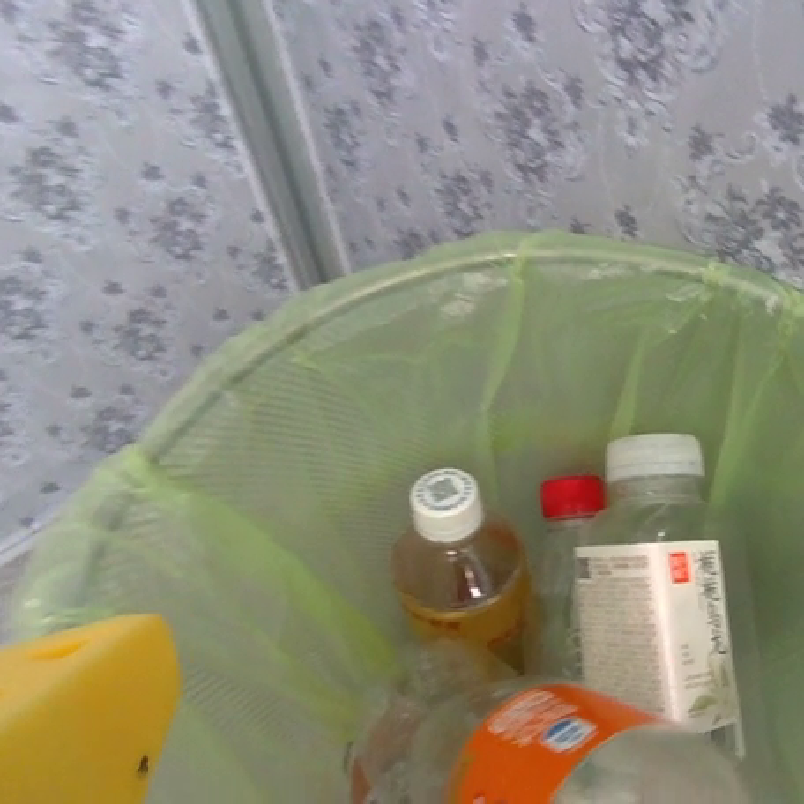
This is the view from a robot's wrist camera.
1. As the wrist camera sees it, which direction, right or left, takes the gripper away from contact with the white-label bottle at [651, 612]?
left
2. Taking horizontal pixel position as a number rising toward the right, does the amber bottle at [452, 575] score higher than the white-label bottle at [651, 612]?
no
